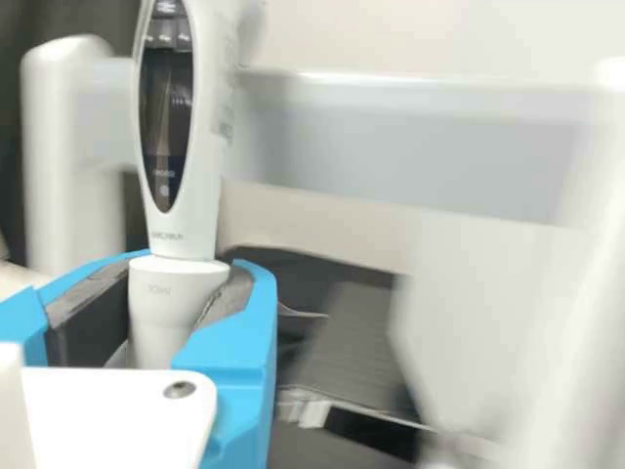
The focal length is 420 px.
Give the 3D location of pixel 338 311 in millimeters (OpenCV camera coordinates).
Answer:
(34, 122, 670)

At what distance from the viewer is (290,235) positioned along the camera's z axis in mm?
1150

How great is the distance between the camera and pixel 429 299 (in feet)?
1.398

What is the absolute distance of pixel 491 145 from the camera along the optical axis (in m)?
0.167

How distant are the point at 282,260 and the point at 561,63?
0.916 m

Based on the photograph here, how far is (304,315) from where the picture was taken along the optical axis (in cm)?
89.4

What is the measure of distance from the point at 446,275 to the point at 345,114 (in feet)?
0.796

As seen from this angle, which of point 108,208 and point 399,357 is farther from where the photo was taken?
point 399,357

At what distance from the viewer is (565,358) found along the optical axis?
0.549 ft

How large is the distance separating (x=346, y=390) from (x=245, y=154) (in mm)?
395

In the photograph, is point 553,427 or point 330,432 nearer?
point 553,427

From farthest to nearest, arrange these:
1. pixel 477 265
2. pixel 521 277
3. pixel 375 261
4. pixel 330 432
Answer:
1. pixel 375 261
2. pixel 330 432
3. pixel 477 265
4. pixel 521 277

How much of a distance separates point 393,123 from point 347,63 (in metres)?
0.793

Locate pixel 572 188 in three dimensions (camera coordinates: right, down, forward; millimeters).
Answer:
(96, -17, 161)

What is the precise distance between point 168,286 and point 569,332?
0.148 m

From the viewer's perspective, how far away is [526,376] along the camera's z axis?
17.8 centimetres

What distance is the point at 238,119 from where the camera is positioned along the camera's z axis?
0.201 metres

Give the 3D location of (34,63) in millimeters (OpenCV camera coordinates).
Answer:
(-152, -93, 232)

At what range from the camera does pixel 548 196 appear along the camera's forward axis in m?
0.165

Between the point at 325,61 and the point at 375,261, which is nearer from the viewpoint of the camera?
the point at 325,61

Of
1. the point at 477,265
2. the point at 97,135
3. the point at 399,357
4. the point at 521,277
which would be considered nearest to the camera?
the point at 97,135

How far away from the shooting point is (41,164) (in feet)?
0.792

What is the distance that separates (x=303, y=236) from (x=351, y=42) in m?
0.488
